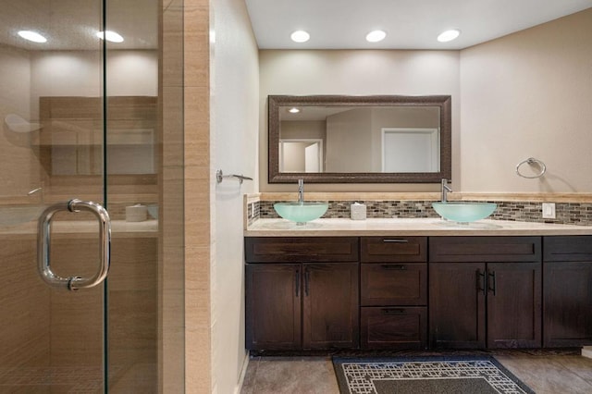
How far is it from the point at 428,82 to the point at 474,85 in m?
0.37

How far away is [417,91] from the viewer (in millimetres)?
2639

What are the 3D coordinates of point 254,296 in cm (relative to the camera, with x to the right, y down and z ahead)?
(-27, 64, 197)

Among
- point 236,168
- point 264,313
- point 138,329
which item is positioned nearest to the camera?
point 138,329

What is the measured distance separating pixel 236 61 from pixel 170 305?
1.27 m

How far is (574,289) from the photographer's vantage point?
198 centimetres

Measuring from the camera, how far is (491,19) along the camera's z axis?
2234 mm

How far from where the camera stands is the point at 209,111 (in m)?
1.08

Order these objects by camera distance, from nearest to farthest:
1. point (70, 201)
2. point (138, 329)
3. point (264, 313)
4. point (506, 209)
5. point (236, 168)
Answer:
point (70, 201) < point (138, 329) < point (236, 168) < point (264, 313) < point (506, 209)

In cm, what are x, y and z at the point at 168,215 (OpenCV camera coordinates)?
(-44, 6, 106)

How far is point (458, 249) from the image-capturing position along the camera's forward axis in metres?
2.00

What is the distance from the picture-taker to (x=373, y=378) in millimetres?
1788

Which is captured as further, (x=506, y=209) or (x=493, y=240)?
(x=506, y=209)

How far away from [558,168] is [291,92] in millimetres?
2107

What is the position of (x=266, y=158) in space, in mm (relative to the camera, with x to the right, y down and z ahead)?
(-250, -330, 2631)

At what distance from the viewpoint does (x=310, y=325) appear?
6.50ft

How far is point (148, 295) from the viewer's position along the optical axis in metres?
1.02

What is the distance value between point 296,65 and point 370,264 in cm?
175

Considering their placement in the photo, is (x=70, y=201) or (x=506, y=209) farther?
(x=506, y=209)

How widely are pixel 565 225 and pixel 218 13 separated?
2.61m

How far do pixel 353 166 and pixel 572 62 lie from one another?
5.57ft

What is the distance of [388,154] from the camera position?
2615 millimetres

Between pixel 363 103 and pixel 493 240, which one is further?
pixel 363 103
